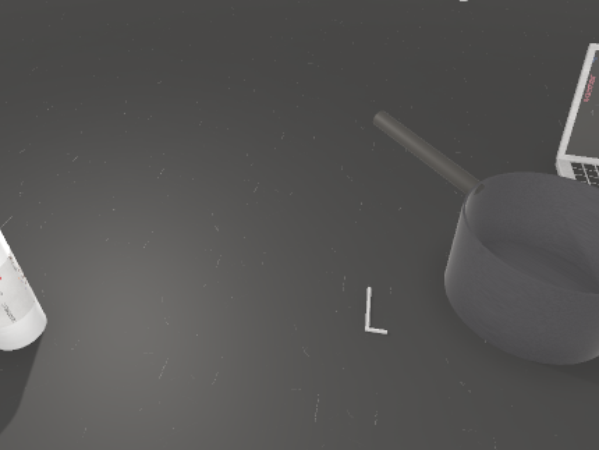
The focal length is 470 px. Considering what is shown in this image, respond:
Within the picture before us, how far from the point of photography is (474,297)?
1.731 ft

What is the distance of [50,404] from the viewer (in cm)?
47.3

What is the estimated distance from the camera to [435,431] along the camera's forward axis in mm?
463

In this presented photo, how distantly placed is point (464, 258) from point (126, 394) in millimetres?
390

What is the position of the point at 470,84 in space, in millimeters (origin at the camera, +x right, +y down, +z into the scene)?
(379, -315, 1052)

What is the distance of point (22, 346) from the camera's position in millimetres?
522

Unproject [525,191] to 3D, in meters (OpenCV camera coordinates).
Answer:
(0.287, -0.043, 0.607)

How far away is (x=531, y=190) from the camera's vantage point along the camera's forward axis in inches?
23.83

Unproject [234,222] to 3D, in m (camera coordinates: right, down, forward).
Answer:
(-0.097, -0.005, 0.690)

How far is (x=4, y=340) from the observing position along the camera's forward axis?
1.664 feet

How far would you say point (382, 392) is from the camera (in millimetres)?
492

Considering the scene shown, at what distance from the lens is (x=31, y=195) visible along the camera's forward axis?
732 millimetres

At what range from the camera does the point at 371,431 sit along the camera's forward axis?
0.46m
